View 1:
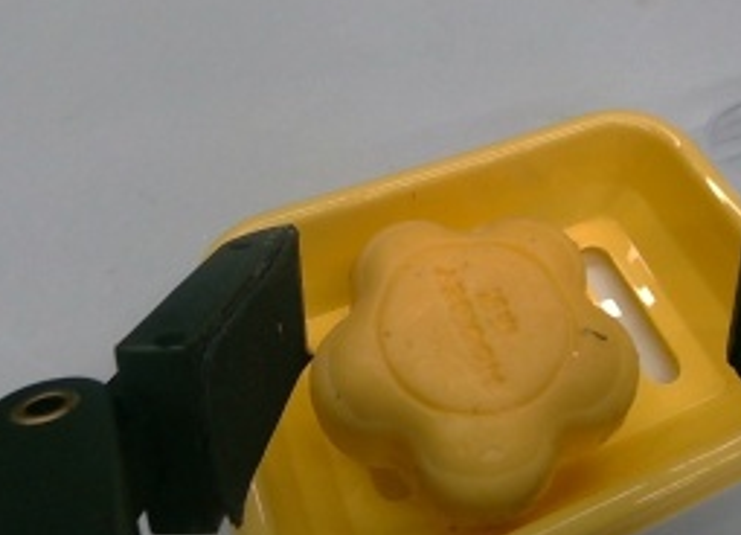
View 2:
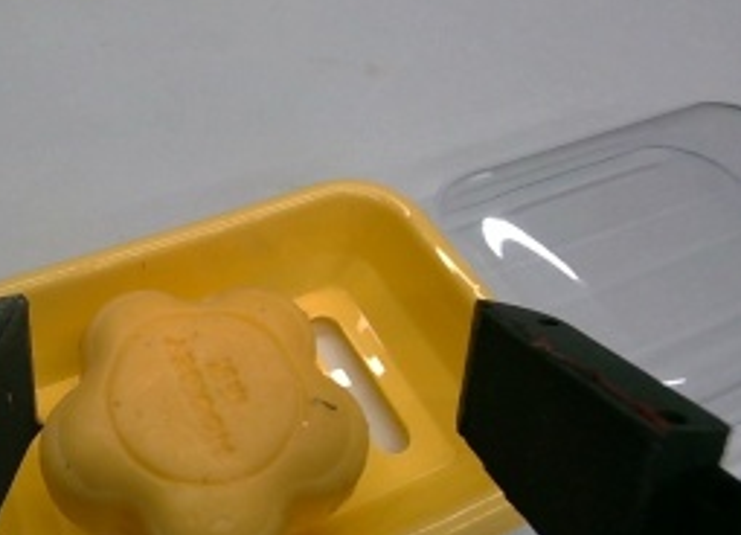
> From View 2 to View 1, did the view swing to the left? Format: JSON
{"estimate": "yes"}
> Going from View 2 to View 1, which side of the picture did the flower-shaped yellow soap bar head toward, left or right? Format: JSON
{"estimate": "right"}
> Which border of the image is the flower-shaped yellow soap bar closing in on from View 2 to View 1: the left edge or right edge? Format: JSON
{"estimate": "right edge"}
